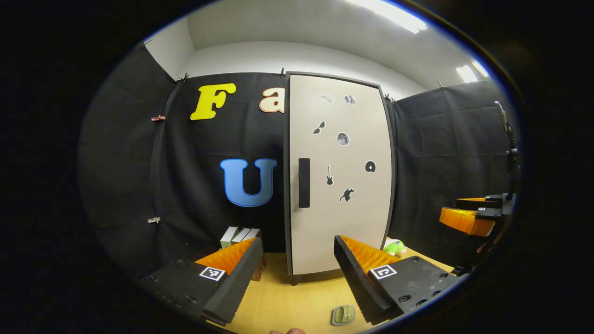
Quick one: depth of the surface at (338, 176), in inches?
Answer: Approx. 16.9in
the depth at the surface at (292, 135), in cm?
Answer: Approx. 41.8cm
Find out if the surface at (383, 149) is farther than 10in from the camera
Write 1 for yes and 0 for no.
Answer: 1
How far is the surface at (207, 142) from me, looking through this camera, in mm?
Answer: Approx. 737mm
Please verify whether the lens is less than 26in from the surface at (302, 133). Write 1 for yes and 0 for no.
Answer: 1
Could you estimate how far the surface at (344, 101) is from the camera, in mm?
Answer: Approx. 435mm
